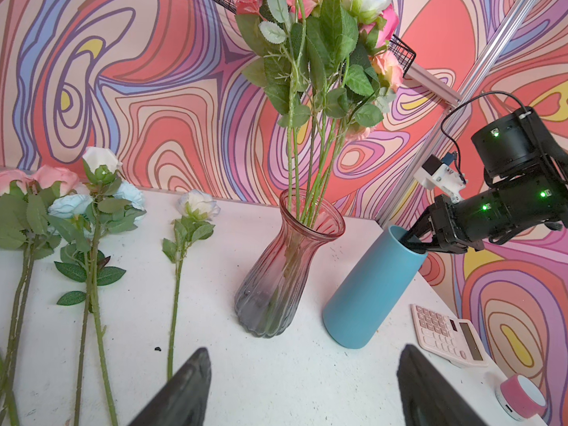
Seen from the camera, would moving rightward make the gripper's sideways miss of the leaf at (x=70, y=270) worse?
A: no
B: yes
B
If the gripper swept sideways toward the leaf, which of its sides, left or right, would the gripper reach first, as seen from the camera?
A: left
B: right
B
